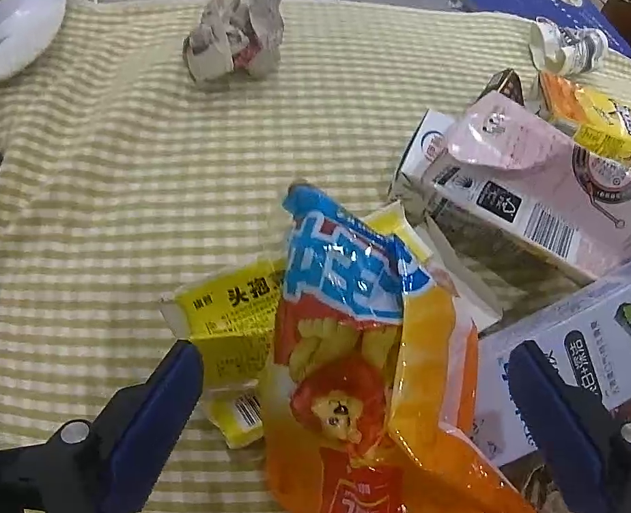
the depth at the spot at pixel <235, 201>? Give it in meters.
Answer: 0.247
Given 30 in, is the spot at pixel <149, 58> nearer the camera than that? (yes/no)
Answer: Yes.
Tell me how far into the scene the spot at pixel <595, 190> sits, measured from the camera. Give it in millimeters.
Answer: 173
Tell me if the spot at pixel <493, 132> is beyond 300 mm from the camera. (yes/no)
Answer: No.
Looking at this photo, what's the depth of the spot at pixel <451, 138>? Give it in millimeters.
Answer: 199
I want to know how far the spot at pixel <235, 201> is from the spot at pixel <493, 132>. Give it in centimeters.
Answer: 15.2
